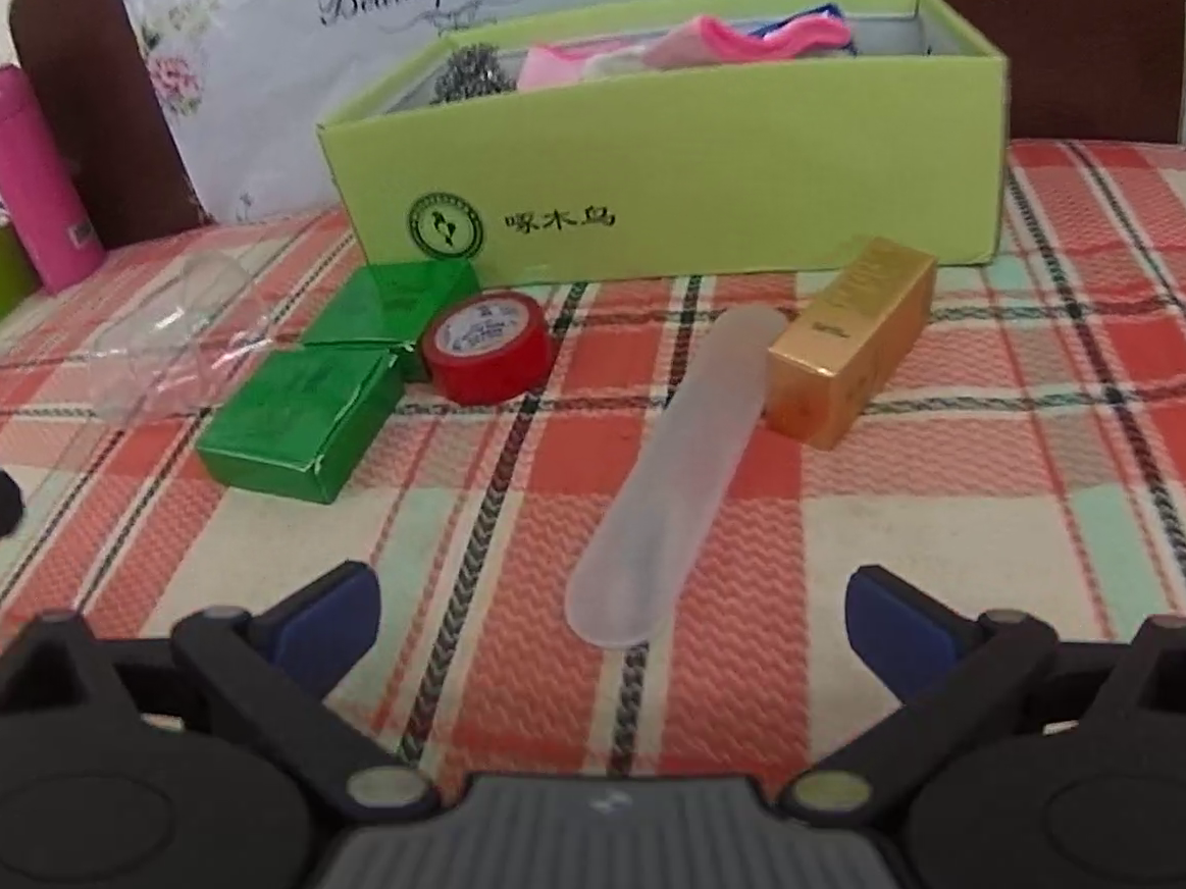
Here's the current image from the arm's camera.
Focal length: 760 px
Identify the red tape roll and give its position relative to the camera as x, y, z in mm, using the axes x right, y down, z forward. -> -41, -13, 263
